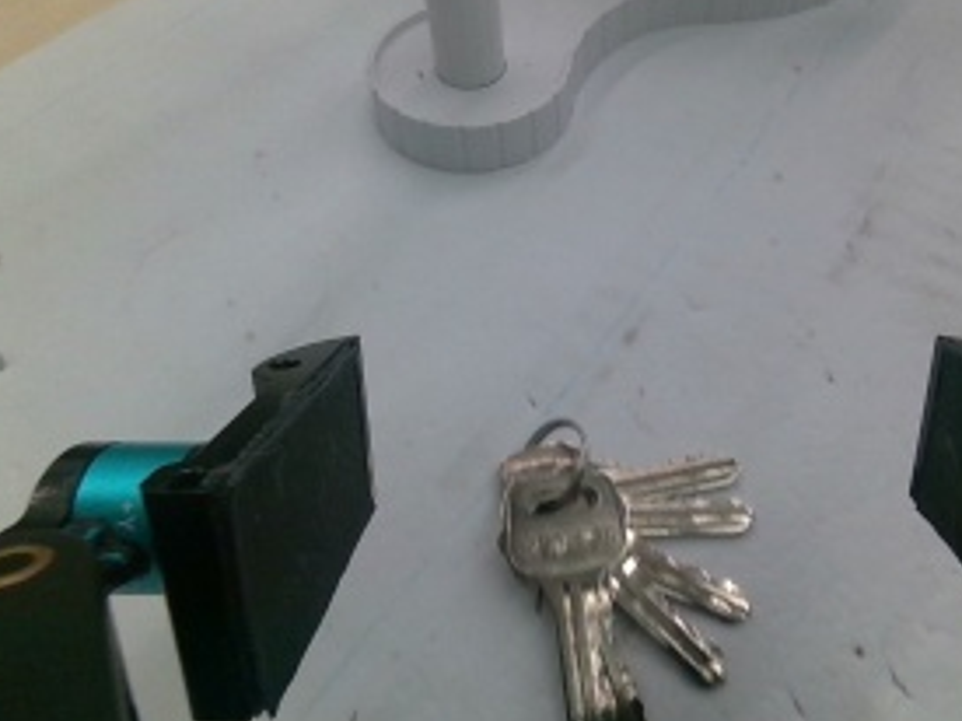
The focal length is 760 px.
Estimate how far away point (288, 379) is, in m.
0.091
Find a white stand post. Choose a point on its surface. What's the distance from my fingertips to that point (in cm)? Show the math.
Where the fingertips would meet: at (646, 417), depth ≈ 11.2 cm
White stand post: at (467, 15), depth ≈ 19.7 cm
Forward = object depth - fingertip depth = 19.7 - 11.2 = 8.5 cm
Right of the fingertips ≈ -3.9 cm
Down from the fingertips ≈ -10.0 cm
Straight-line distance = sqrt(forward^2 + right^2 + down^2) = sqrt(8.5^2 + (-3.9)^2 + (-10.0)^2) = 13.7 cm
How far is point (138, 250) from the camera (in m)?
0.195
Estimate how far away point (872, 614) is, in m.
0.150
